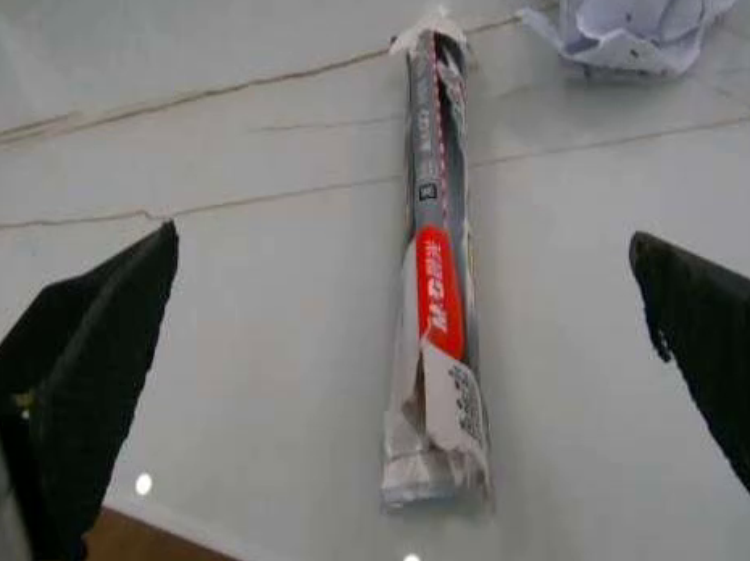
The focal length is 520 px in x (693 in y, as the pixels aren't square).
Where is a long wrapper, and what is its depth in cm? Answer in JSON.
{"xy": [436, 424], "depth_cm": 14.9}
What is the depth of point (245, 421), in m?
0.197
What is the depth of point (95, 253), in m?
0.279
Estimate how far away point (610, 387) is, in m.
0.173
